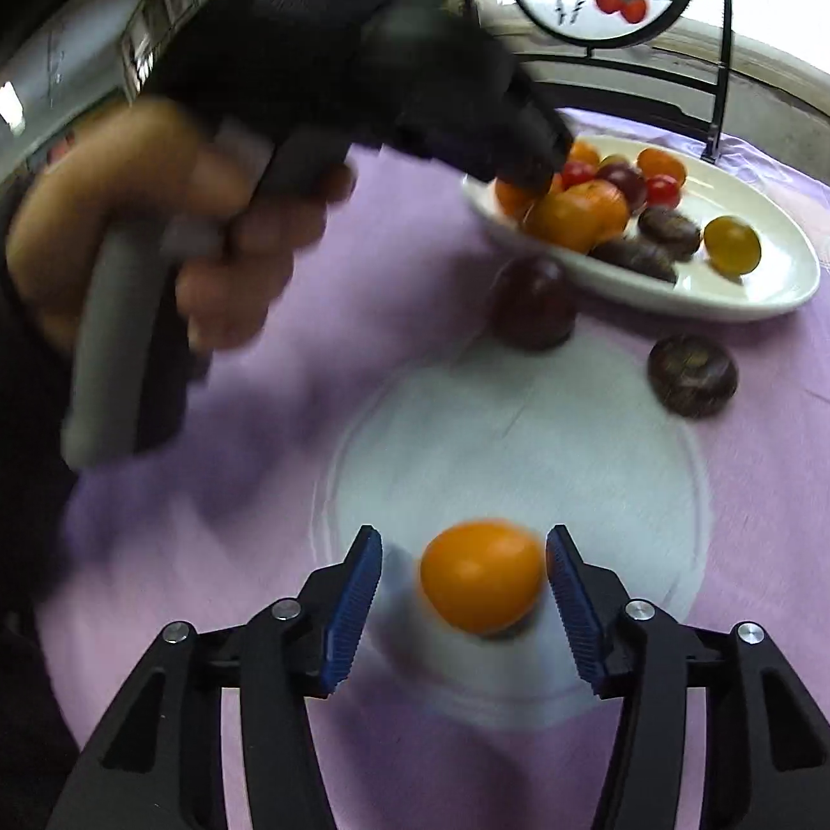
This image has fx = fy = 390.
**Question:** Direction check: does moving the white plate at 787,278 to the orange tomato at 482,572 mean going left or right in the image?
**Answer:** left

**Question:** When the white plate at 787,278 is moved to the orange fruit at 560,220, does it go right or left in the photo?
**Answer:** left

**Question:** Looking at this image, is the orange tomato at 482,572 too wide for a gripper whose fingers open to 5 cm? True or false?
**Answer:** false

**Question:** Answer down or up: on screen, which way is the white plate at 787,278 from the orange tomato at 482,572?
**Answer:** up

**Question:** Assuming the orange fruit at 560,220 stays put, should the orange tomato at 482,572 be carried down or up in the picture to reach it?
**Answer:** up

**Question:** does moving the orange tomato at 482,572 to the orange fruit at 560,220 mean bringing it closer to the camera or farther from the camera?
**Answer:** farther

